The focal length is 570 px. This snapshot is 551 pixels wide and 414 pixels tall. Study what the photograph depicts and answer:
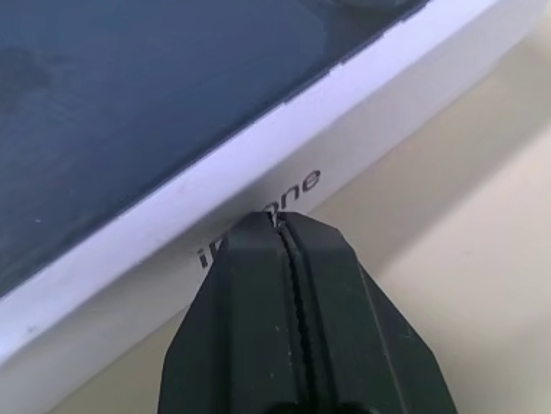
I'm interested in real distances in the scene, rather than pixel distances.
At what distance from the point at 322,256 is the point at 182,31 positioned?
0.166 feet

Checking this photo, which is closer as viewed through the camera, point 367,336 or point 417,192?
point 367,336

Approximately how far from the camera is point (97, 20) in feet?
0.336

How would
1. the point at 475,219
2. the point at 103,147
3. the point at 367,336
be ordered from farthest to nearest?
1. the point at 475,219
2. the point at 103,147
3. the point at 367,336

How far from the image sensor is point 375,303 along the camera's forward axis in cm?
7.1

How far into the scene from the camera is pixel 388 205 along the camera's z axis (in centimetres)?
13.0

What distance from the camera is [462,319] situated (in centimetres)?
12.0

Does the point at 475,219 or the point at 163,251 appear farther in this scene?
the point at 475,219

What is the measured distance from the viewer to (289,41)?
0.099 m

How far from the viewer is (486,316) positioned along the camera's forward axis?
0.120m

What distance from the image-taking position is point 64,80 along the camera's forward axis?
0.096 m

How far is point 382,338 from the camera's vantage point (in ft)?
0.219

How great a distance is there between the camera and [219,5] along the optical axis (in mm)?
104

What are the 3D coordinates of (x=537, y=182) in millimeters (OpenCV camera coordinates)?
(59, -6, 134)

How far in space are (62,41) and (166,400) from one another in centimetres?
7.0

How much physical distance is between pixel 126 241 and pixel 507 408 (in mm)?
79

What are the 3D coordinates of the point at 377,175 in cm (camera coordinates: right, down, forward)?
(2.3, -0.7, 13.4)

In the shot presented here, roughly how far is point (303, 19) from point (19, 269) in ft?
0.209

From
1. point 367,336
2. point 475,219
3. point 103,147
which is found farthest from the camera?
point 475,219

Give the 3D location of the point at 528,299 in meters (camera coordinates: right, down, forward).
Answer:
(0.052, 0.019, 0.121)

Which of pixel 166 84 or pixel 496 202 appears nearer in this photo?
pixel 166 84

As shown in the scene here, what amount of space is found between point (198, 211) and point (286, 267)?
0.017 metres

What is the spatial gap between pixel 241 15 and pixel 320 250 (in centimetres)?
4.9
